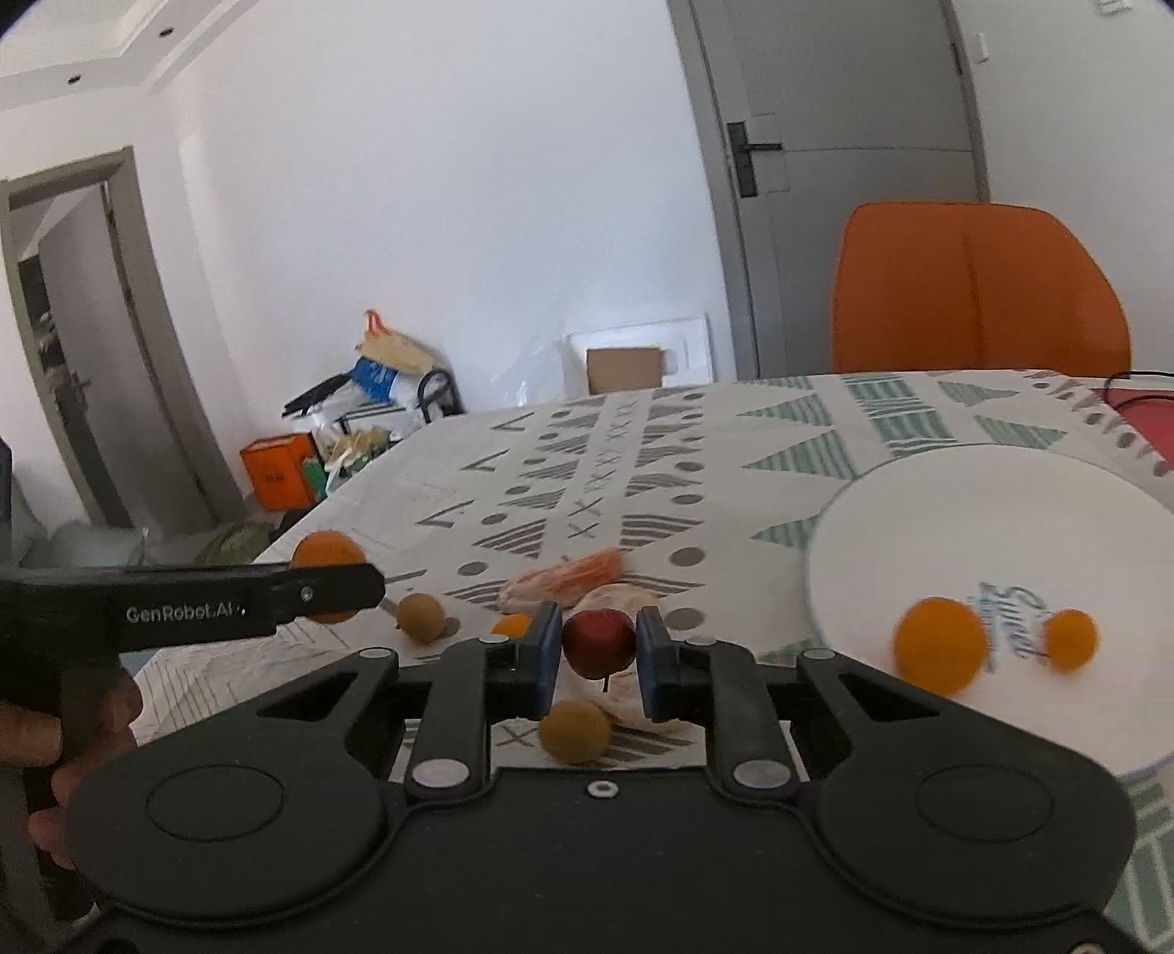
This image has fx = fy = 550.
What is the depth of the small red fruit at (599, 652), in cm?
13.4
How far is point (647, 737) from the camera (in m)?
0.19
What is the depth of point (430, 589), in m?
0.30
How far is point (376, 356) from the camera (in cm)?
178.3
